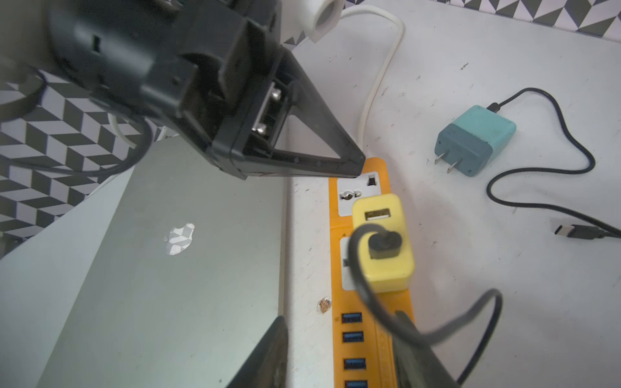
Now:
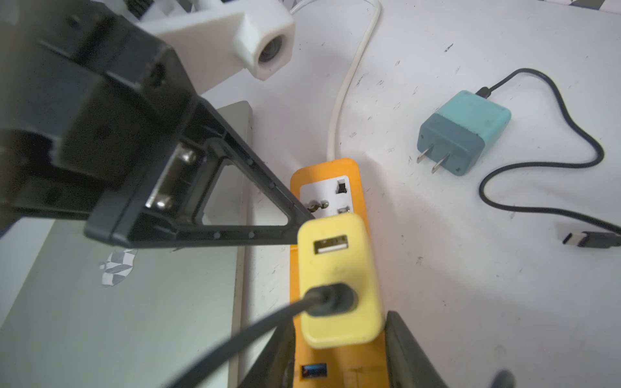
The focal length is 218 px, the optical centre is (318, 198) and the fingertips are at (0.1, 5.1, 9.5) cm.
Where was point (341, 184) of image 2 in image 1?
[371, 178]
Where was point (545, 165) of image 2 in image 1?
[545, 171]
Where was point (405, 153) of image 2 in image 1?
[424, 156]
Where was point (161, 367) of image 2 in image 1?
[221, 317]
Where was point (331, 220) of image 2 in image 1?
[377, 198]
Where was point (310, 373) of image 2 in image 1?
[348, 320]
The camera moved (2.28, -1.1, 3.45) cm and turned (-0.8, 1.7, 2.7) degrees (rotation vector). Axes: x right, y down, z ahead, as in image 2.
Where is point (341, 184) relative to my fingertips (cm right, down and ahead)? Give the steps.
In image 1: (371, 178)
Lens distortion: small
Corrected for the turn = (371, 178) rotated by (0.8, -1.7, -2.7) degrees = (363, 173)
Disparity in x = 363 - 341 = 22 px
Pixels from centre = 363 - 318 = 45 px
Depth = (focal length × move right - pixels from centre × move ahead) / disparity = (218 × 2.28 - 45 × 3.45) / 22 = (497.04 - 155.25) / 22 = 341.79 / 22 = 15.5 cm
Right of the camera = (x - centre x) × depth / focal length = (341 - 318) × 15.5 / 218 = 1.6 cm
Down from the camera = (y - centre y) × depth / focal length = (184 - 198) × 15.5 / 218 = -1.0 cm
Offset = (right, down, depth) - fingertips = (1.6, -1.0, 15.5) - (0.1, 5.1, 9.5) = (1.5, -6.1, 6.0) cm
Is that point where the fingertips would close? no
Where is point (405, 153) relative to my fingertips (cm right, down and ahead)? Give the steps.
In image 1: (424, 156)
Lens distortion: small
Corrected for the turn = (424, 156) rotated by (0.8, -1.7, -2.7) degrees = (414, 149)
Disparity in x = 414 - 405 = 9 px, too small to triangulate
Estimated depth ≈ 18.5 cm
Right of the camera ≈ 7.4 cm
Down from the camera ≈ -3.6 cm
Offset = (right, down, depth) - fingertips = (7.4, -3.6, 18.5) - (0.1, 5.1, 9.5) = (7.3, -8.7, 9.0) cm
Is that point where the fingertips would close? no
